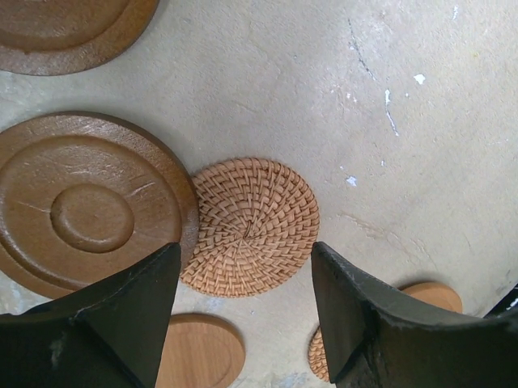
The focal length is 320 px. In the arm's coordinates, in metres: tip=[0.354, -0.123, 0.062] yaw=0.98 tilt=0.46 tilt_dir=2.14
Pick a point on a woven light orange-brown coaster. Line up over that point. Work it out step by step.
Woven light orange-brown coaster: pixel (257, 206)
Spot straight below the gripper: (233, 209)
Error right in the image ≈ 0.014 m
Error up in the image ≈ 0.001 m
Image right, in the arm's axes = (cos(yaw), sin(yaw)) = (cos(0.98), sin(0.98)) = (0.557, 0.830)
Image up, in the arm's axes = (-sin(yaw), cos(yaw)) = (-0.830, 0.557)
Move = error right × image right + error up × image up = 0.014 × (0.557, 0.830) + 0.001 × (-0.830, 0.557) = (0.007, 0.012) m
New position = tip + move = (0.354, -0.123) + (0.007, 0.012) = (0.361, -0.111) m
Length of the move = √(0.007² + 0.012²) = 0.014 m
Lined up already (within 0.02 m)? 0.014 < 0.02, so yes
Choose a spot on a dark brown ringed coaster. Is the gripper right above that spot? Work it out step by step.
Dark brown ringed coaster: pixel (95, 194)
Spot straight below the gripper: (233, 209)
Error right in the image ≈ -0.073 m
Error up in the image ≈ 0.017 m
Image right, in the arm's axes = (cos(yaw), sin(yaw)) = (cos(0.98), sin(0.98)) = (0.557, 0.830)
Image up, in the arm's axes = (-sin(yaw), cos(yaw)) = (-0.830, 0.557)
Move = error right × image right + error up × image up = -0.073 × (0.557, 0.830) + 0.017 × (-0.830, 0.557) = (-0.055, -0.051) m
New position = tip + move = (0.354, -0.123) + (-0.055, -0.051) = (0.299, -0.174) m
Length of the move = √((-0.055)² + (-0.051)²) = 0.075 m
Lined up (within 0.02 m)? 0.075 ≥ 0.02, so no
